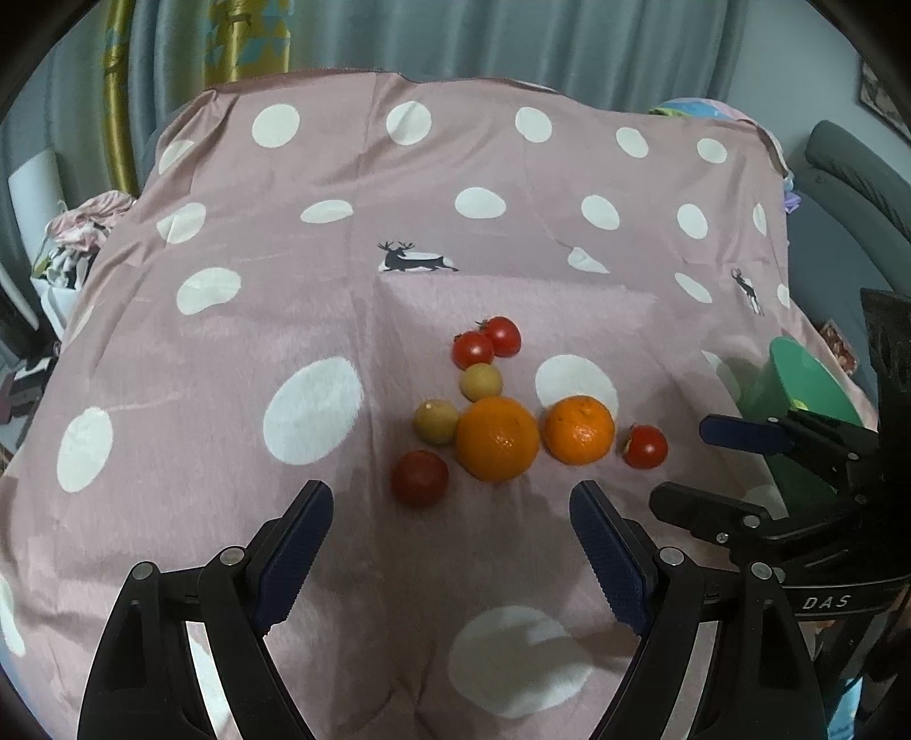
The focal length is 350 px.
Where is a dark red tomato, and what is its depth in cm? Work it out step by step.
Pixel: (420, 479)
Edges: (420, 449), (420, 509)
Span in the image = 509 - 449 = 60 px
True span ≈ 3.0 cm
Depth = focal length * true span / span in the image = 350 * 3.0 / 60 = 17.5 cm
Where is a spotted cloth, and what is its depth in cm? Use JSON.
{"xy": [228, 353], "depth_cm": 21.7}
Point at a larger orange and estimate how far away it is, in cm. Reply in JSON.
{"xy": [497, 439], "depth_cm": 17.1}
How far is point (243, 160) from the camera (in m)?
0.338
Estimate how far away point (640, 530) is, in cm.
8.0
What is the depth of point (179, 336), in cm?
22.0
